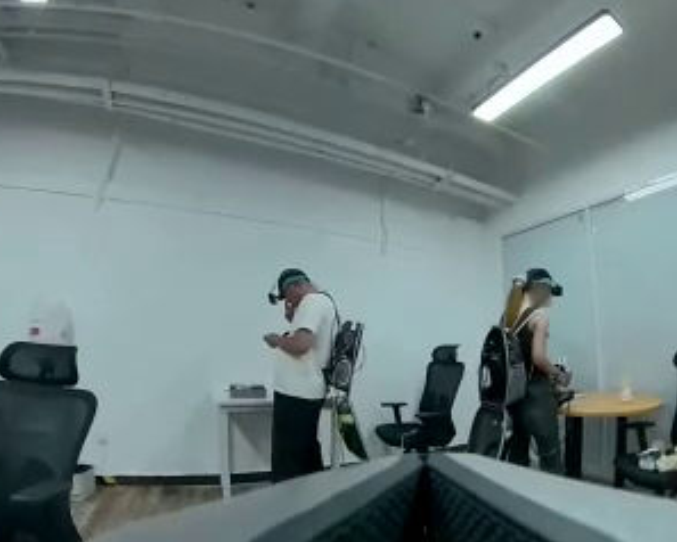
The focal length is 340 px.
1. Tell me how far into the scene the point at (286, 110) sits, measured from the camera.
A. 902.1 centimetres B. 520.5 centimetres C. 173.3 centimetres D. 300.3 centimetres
D
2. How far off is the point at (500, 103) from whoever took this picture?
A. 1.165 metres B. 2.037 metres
B
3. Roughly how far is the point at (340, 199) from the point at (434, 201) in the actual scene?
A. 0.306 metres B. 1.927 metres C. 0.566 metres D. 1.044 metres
D
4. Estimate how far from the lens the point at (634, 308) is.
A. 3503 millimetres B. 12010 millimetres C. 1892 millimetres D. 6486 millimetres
C
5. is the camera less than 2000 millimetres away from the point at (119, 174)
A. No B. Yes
A
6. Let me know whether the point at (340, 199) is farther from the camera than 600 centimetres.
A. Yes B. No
B
